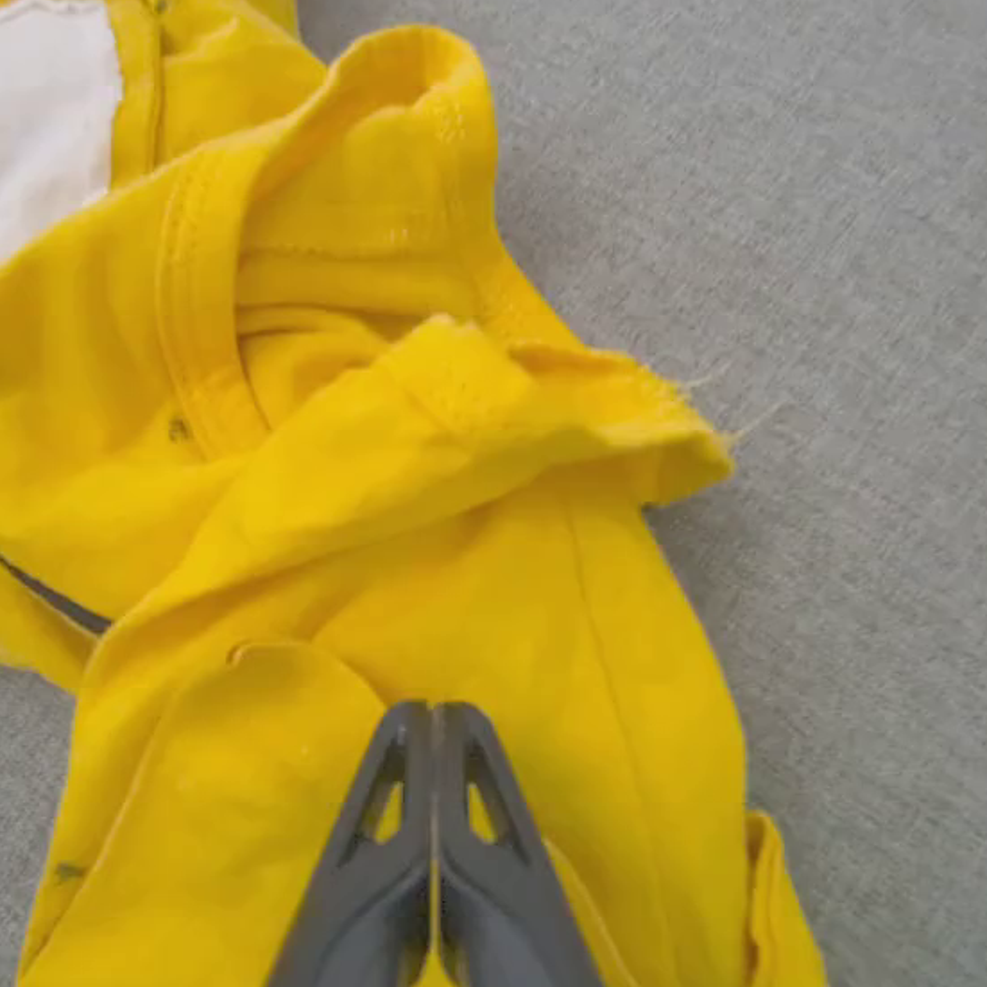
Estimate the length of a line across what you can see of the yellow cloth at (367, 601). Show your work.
Actual size ≈ 10.4 cm
Endpoints: (67, 786), (688, 405)
Size in pixels = √((688 - 67)² + (786 - 405)²) = 729 px
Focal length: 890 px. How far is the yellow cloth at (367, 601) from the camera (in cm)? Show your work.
Distance = focal length · actual size / size in pixels = 890 · 10.4 / 729 = 12.7 cm
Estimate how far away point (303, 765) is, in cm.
11.6
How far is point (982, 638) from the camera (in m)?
0.144
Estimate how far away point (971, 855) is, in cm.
13.4
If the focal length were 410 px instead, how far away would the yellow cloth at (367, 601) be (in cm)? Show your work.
Distance = focal length · actual size / size in pixels = 410 · 10.4 / 729 = 5.8 cm
